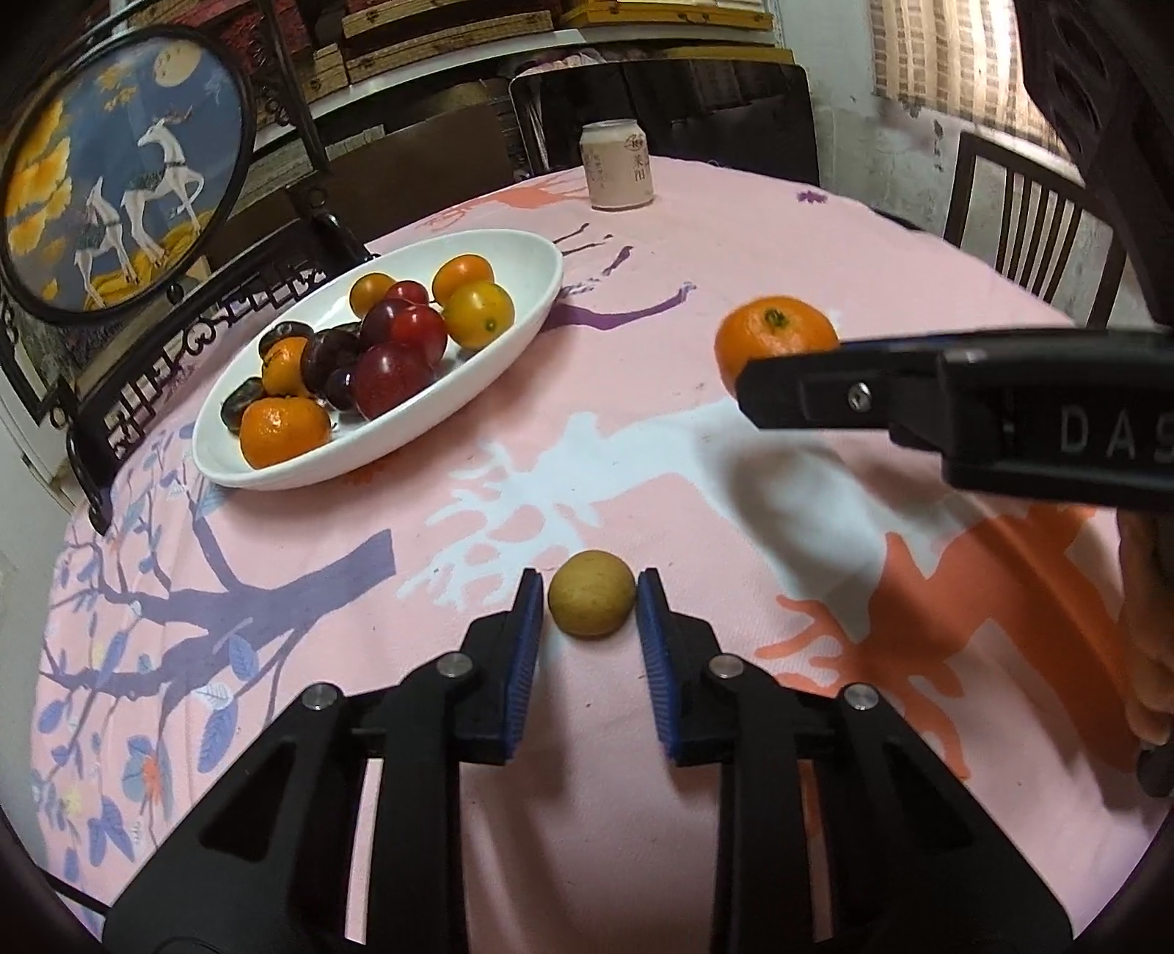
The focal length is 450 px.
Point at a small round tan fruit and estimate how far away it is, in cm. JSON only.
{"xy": [591, 595], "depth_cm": 12.0}
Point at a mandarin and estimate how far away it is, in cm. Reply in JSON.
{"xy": [773, 330], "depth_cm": 11.0}
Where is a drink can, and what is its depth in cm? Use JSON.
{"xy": [616, 166], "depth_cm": 35.6}
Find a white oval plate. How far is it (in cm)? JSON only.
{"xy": [529, 271], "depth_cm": 26.7}
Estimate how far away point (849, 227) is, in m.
0.289
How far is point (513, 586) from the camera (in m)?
0.144
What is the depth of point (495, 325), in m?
0.208
